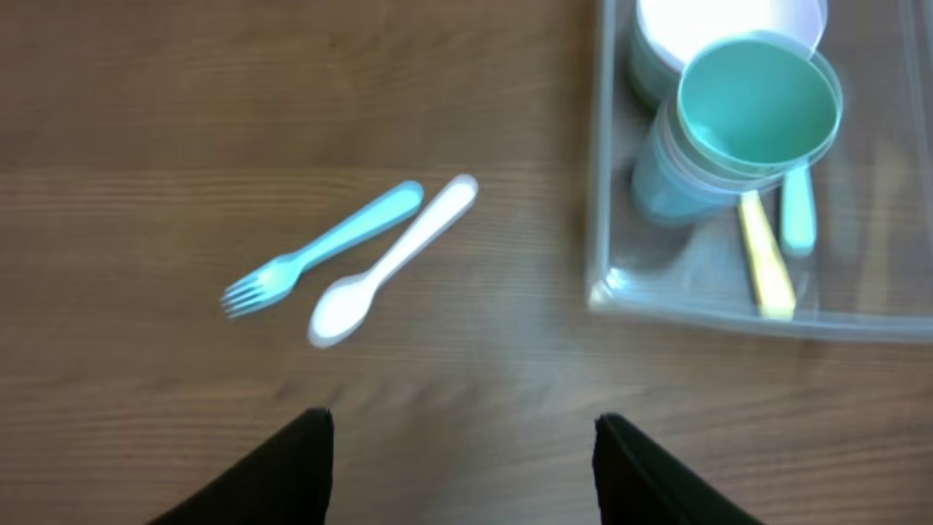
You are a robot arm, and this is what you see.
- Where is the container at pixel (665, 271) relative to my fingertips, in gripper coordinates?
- Right: 5.6 in, down: 3.2 in, forward: 9.1 in
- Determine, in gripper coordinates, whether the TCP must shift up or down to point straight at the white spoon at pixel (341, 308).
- Down
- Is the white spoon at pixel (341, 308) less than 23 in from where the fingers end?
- Yes
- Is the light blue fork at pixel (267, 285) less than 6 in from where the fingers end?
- No
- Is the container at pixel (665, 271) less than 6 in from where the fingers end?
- No
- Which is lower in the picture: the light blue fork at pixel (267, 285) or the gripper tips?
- The gripper tips
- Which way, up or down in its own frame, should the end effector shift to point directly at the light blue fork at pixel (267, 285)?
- Down
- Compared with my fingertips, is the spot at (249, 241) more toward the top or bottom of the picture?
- Top
